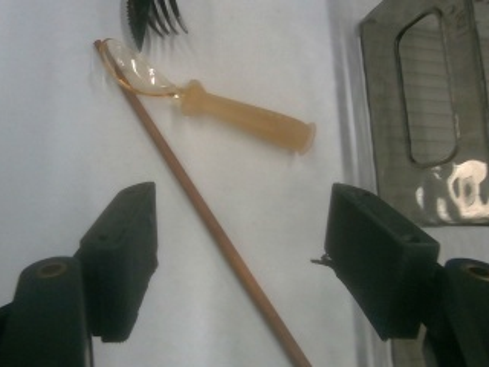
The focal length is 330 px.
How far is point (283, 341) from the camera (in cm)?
19.1
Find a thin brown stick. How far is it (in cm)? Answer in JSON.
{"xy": [245, 277], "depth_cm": 19.0}
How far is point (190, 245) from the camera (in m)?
0.186
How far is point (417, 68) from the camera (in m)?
0.241
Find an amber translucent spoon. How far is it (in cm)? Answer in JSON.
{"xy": [283, 130], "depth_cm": 19.8}
